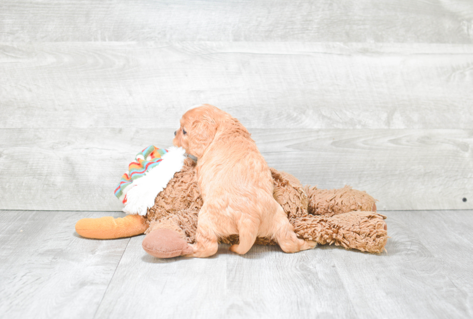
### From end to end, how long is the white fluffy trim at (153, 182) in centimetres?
14.2cm

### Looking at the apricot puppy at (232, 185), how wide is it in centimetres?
11.2cm

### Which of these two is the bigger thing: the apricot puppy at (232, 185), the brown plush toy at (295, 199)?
the brown plush toy

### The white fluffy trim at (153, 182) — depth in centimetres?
87.1cm

